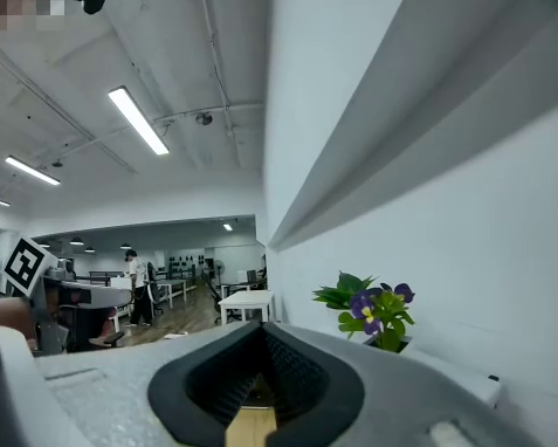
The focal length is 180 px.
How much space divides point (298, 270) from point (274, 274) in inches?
66.39

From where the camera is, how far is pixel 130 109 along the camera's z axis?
1324mm

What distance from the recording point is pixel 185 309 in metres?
3.850

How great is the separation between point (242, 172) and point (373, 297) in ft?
11.633

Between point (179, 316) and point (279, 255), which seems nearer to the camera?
point (279, 255)

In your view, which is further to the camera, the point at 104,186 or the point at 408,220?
the point at 104,186

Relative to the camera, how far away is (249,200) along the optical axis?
3.356m

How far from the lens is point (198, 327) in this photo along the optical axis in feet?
9.309

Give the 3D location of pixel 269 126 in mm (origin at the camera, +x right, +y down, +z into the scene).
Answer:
(-77, -911, 1569)

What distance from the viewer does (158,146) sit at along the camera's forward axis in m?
2.022

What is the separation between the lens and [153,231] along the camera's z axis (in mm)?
4048

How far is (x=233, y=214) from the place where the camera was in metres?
3.249

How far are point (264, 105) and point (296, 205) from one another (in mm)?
1564

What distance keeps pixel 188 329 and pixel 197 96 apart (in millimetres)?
3767

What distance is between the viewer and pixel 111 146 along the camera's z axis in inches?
87.76

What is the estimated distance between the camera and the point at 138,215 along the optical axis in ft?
9.829

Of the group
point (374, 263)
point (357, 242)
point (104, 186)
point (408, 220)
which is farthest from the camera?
point (104, 186)

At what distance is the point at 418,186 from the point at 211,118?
2199mm

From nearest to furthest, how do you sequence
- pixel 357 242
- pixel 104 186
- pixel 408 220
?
pixel 408 220
pixel 357 242
pixel 104 186

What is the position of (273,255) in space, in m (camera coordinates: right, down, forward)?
(-0.103, 0.581, 3.156)

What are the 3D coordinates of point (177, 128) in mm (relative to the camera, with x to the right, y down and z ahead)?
(-1469, -1440, 2220)

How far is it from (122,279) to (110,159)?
2425mm

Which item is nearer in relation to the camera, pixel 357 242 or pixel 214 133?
pixel 357 242
